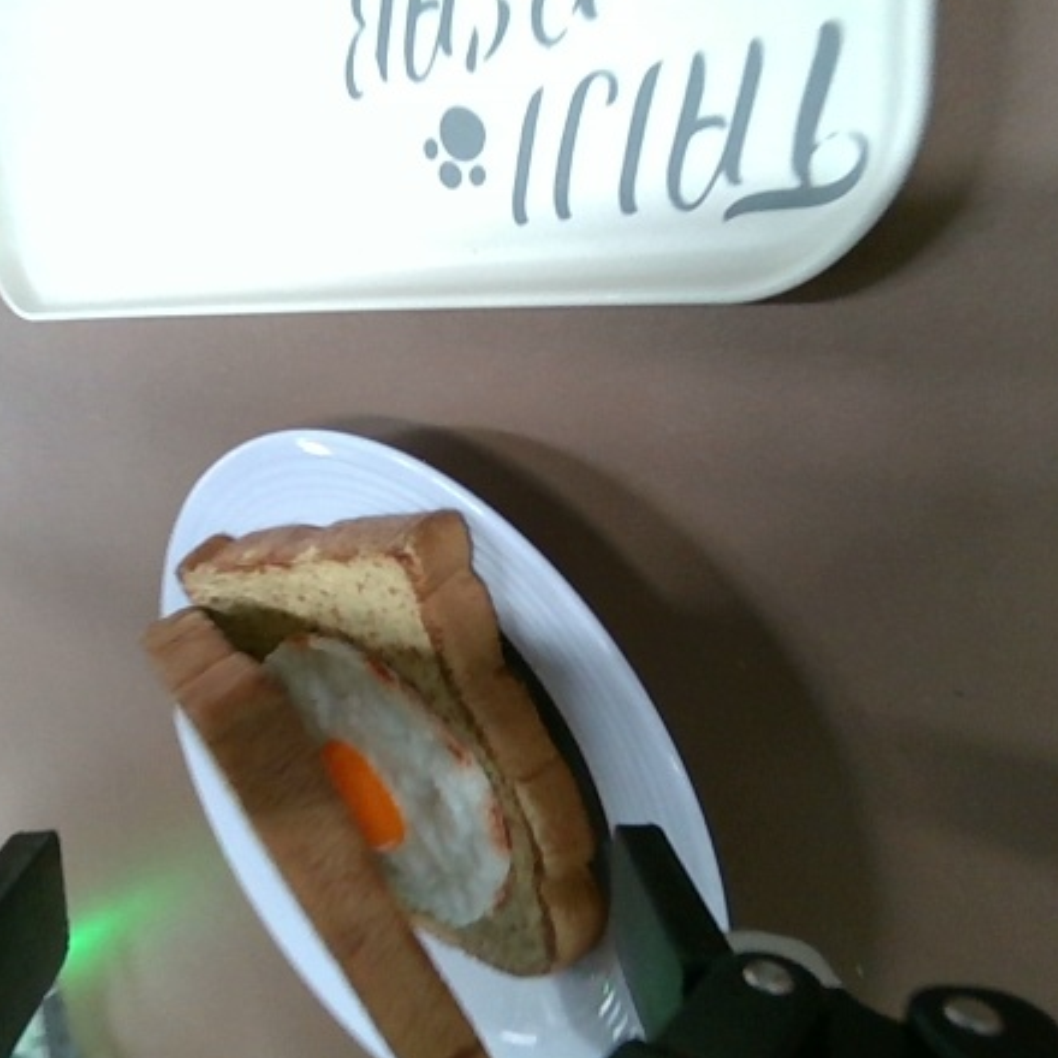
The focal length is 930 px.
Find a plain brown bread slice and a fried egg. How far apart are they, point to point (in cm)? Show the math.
Plain brown bread slice: pixel (244, 715), depth ~ 20.4 cm
Fried egg: pixel (421, 799), depth ~ 23.8 cm
Offset across the image ~ 4.9 cm
Depth offset = 23.8 - 20.4 = 3.4 cm
Distance = sqrt(offset across the image**2 + depth offset**2) = sqrt(4.9**2 + 3.4**2) = 6.0 cm
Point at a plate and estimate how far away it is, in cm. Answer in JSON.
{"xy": [554, 1025], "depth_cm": 25.7}
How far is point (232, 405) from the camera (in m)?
0.33
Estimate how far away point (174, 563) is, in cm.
31.8
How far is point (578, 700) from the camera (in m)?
0.21
